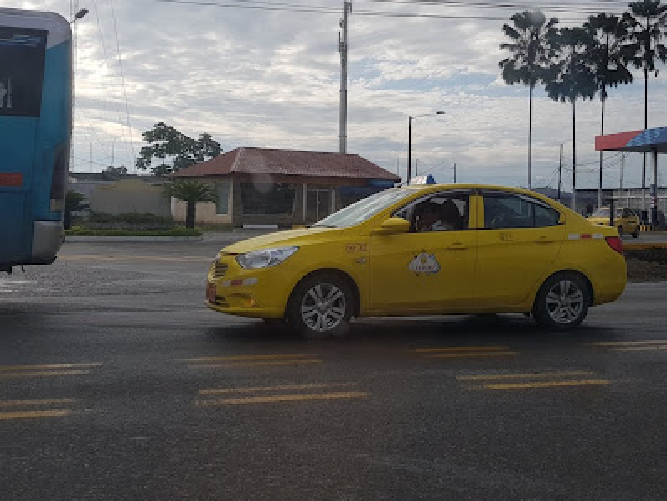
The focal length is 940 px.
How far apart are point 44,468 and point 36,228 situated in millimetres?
6754

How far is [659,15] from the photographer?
6019 cm

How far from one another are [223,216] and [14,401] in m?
43.5

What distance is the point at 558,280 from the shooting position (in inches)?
405

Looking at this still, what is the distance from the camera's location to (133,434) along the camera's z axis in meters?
5.60

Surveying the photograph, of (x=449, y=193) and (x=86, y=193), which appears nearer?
(x=449, y=193)

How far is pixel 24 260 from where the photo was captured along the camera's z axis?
11287mm

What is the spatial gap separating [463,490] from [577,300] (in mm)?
6165

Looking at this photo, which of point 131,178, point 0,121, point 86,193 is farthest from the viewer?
point 131,178

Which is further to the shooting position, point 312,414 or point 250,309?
point 250,309

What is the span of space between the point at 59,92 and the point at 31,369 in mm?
4712

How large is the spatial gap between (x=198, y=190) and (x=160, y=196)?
31.7ft

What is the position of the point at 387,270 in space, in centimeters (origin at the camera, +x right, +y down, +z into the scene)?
(55, 20, 940)

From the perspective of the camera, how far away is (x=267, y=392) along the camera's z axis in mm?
6857

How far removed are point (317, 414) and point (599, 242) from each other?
5352mm

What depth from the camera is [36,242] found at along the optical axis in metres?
11.2

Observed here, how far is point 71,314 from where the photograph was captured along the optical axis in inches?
450

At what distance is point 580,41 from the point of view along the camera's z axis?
2428 inches

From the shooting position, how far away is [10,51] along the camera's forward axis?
11083 millimetres

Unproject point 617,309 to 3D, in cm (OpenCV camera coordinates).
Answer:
(404, 83, 1328)

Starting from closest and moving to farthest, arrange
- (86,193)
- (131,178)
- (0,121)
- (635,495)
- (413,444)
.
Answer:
1. (635,495)
2. (413,444)
3. (0,121)
4. (86,193)
5. (131,178)

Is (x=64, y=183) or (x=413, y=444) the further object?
(x=64, y=183)

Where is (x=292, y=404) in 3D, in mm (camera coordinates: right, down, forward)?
(-278, 1049, 6502)
